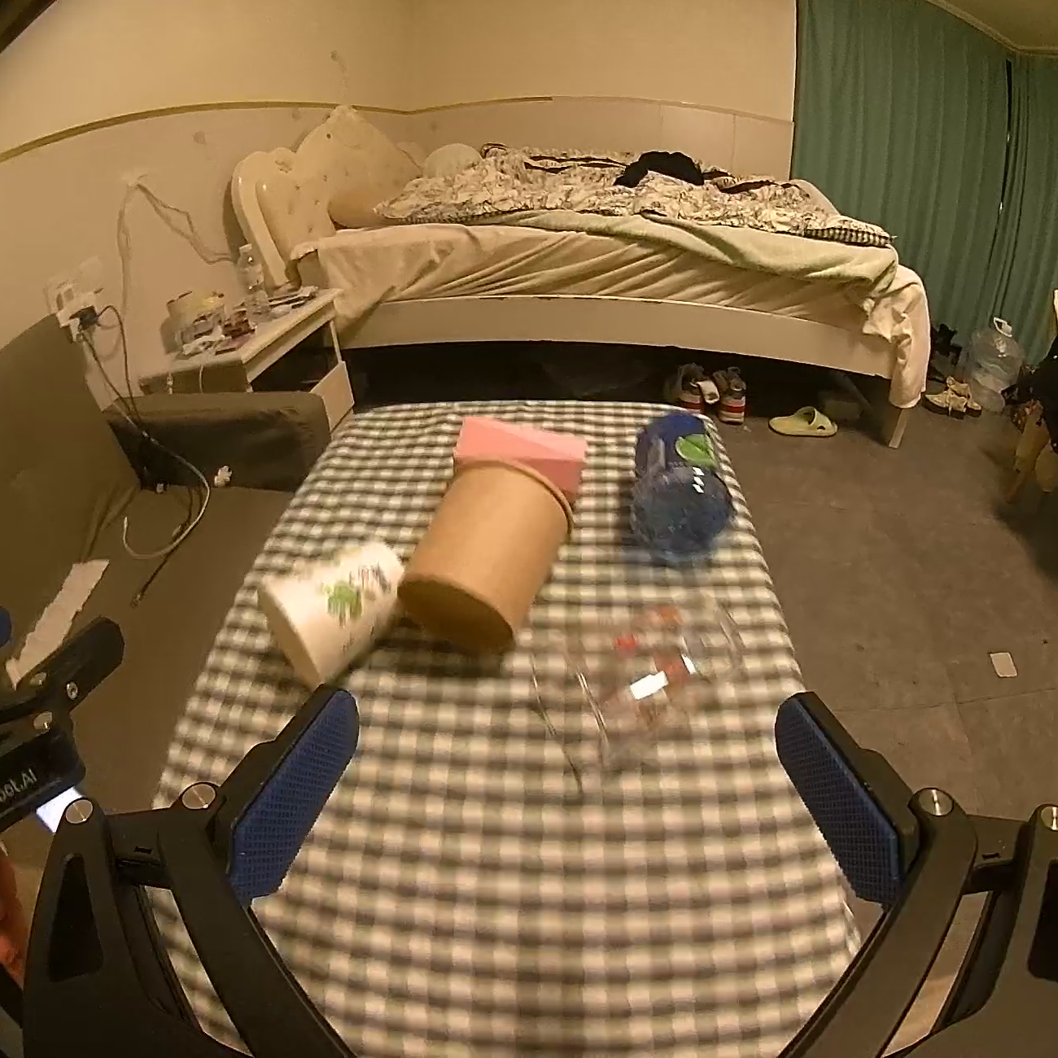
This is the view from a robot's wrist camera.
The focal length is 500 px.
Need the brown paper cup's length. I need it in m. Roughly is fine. 0.11
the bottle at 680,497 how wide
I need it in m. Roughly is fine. 0.06
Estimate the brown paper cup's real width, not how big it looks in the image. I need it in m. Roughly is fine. 0.07
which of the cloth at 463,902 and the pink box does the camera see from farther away pink box
